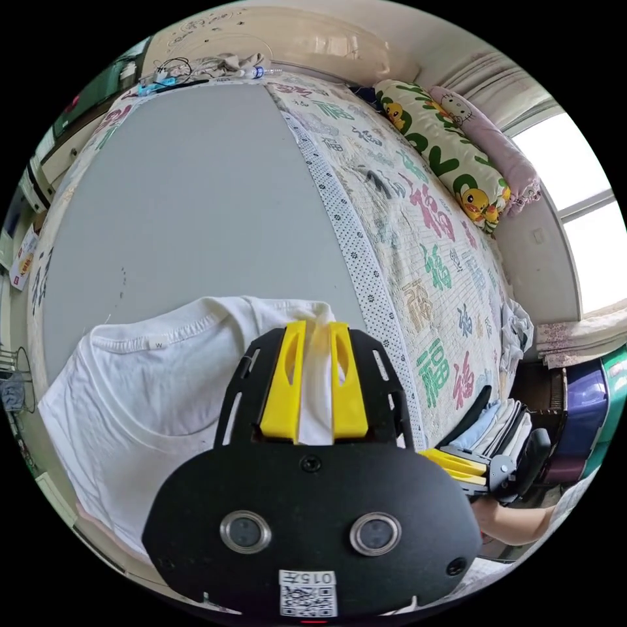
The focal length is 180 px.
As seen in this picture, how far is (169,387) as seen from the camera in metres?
0.158

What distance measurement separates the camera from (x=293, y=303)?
0.740ft

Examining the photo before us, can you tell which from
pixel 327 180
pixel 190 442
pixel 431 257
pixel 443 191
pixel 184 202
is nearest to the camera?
pixel 190 442

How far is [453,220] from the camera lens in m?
0.558

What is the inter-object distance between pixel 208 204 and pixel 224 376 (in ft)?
0.794

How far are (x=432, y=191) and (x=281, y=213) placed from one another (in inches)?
27.12

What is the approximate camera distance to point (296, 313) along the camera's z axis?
0.725 ft

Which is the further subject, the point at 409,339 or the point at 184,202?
the point at 409,339

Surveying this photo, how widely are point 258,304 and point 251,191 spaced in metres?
0.196

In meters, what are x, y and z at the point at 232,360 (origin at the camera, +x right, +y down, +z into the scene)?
(-0.093, 0.045, 0.191)

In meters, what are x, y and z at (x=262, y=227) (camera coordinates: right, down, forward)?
(-0.076, -0.132, 0.236)

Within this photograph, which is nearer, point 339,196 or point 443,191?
point 339,196

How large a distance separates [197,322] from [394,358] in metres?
0.290

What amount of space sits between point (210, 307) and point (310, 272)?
13.8 cm

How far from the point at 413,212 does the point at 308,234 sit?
1.164 ft

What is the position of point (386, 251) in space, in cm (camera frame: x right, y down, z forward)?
(13.8, -13.5, 32.9)

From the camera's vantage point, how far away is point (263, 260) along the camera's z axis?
22.8cm

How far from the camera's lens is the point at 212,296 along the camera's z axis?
0.195 meters

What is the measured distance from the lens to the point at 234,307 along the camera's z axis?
0.617 ft

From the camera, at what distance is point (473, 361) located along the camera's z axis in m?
0.418

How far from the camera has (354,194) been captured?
33.0cm

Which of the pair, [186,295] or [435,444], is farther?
[435,444]

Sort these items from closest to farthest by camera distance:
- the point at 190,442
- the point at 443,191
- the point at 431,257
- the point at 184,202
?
the point at 190,442
the point at 184,202
the point at 431,257
the point at 443,191
